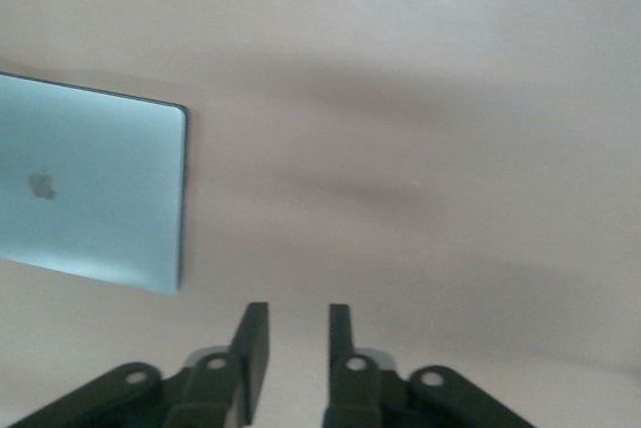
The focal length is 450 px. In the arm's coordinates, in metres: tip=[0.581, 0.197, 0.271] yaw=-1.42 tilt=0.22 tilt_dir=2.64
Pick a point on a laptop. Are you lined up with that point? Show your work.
Laptop: at (75, 180)
Going straight down, the gripper lands at: (353, 151)
Error right in the picture ≈ -0.287 m
Error up in the picture ≈ -0.034 m
Picture right, in the arm's axes = (cos(yaw), sin(yaw)) = (cos(-1.42), sin(-1.42)) = (0.150, -0.989)
Picture up, in the arm's axes = (-sin(yaw), cos(yaw)) = (0.989, 0.150)
Move = error right × picture right + error up × picture up = -0.287 × (0.150, -0.989) + (-0.034) × (0.989, 0.150) = (-0.077, 0.279) m
Target = tip + move = (0.581, 0.197) + (-0.077, 0.279) = (0.504, 0.476) m
Distance to move = √((-0.077)² + 0.279²) = 0.289 m
Lined up (within 0.02 m)? 0.289 ≥ 0.02, so no
